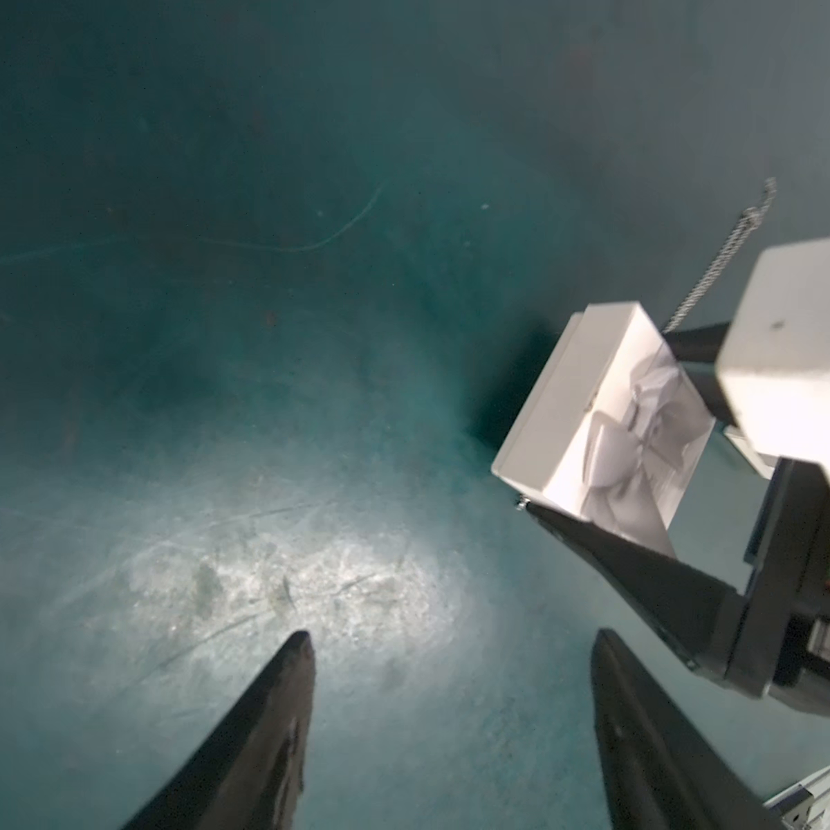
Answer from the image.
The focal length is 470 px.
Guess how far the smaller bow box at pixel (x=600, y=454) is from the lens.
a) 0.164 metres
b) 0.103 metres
a
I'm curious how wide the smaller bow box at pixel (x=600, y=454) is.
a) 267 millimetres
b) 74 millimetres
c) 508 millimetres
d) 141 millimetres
b
